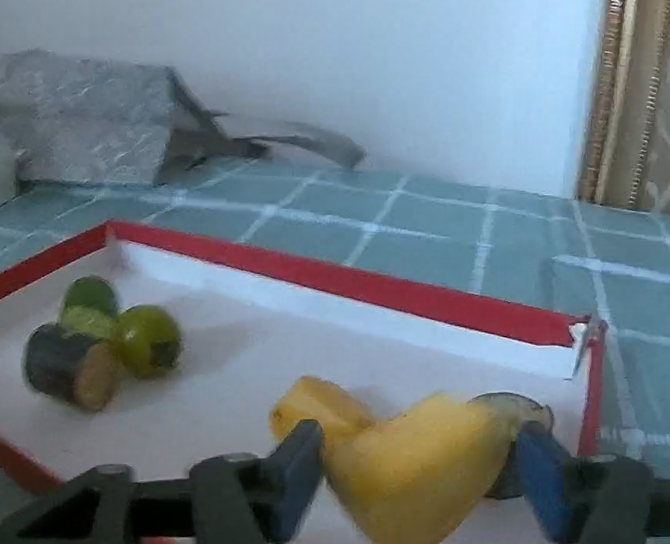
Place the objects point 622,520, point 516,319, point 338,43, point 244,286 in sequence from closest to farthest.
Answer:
point 622,520 → point 516,319 → point 244,286 → point 338,43

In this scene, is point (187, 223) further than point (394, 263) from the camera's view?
Yes

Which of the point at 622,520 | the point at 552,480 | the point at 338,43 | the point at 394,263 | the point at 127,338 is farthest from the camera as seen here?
the point at 338,43

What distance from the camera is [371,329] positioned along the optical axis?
0.31 meters

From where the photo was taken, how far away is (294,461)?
10.2 cm

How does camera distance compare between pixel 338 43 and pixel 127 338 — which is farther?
pixel 338 43

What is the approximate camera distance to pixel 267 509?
0.09 m

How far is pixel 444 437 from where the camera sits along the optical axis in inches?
5.03

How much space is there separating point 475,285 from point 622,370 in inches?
4.79

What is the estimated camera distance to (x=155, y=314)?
0.27 metres

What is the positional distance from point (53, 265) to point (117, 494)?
298 millimetres

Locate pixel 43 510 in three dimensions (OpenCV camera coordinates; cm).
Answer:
(-4.5, 3.5, 7.5)

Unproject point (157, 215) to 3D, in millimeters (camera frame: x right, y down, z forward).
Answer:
(-151, -48, 476)

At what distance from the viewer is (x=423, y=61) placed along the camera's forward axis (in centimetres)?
71.1

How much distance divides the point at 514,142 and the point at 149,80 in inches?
18.14

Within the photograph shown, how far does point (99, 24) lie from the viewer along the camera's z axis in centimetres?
81.0

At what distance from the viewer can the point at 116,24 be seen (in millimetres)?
802

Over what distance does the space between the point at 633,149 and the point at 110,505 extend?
65.9 centimetres

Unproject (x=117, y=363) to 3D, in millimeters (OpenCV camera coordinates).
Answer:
(-112, 45, 280)

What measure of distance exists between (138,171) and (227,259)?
0.23m

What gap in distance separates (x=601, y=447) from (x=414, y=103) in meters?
0.58

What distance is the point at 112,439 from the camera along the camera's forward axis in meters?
0.23
